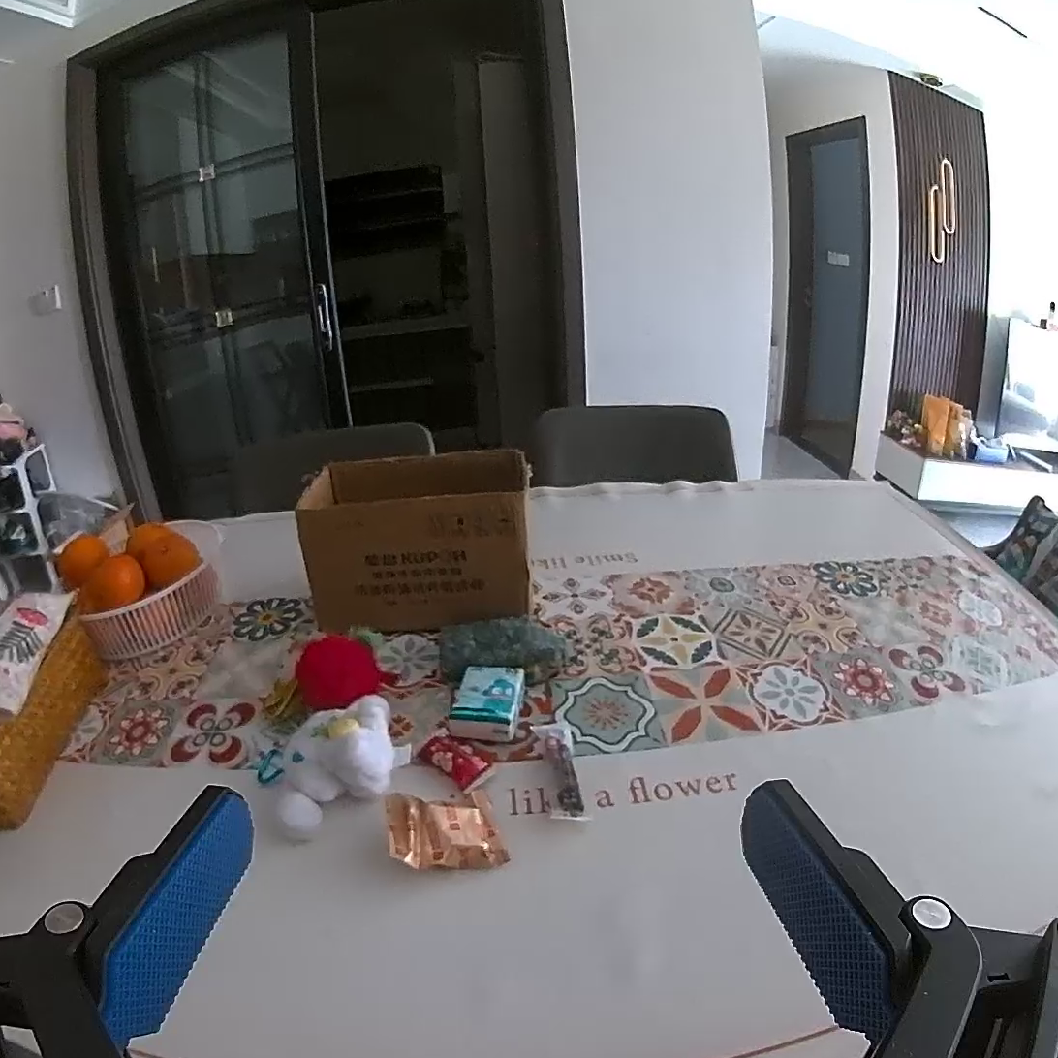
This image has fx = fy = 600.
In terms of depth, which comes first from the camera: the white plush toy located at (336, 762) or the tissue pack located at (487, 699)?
white plush toy
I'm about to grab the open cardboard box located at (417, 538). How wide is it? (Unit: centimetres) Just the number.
22.9
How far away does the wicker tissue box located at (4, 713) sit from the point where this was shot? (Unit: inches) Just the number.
14.4
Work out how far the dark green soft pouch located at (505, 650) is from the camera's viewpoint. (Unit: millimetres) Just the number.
556
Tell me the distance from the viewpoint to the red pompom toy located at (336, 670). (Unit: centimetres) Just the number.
50.9
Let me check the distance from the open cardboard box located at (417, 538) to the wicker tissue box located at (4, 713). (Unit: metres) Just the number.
0.421
